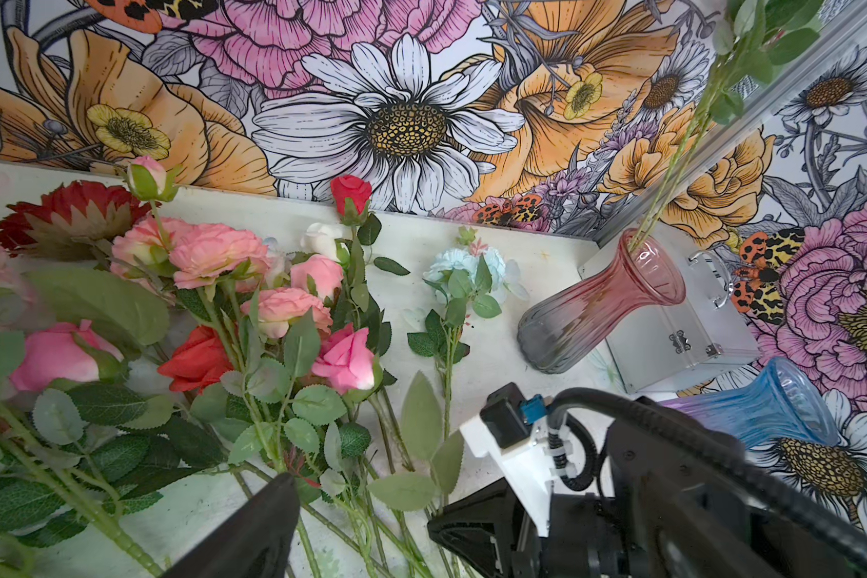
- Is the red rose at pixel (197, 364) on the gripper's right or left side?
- Left
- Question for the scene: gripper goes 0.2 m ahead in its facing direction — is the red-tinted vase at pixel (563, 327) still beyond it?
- Yes
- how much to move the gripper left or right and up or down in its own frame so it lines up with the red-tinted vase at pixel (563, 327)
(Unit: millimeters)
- Right 124 mm and down 159 mm
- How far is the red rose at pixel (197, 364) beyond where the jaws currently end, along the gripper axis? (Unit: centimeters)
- 17.2 cm
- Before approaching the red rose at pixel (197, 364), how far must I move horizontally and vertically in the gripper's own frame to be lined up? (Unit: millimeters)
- Left 229 mm and down 88 mm
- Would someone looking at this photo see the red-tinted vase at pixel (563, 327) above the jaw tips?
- Yes
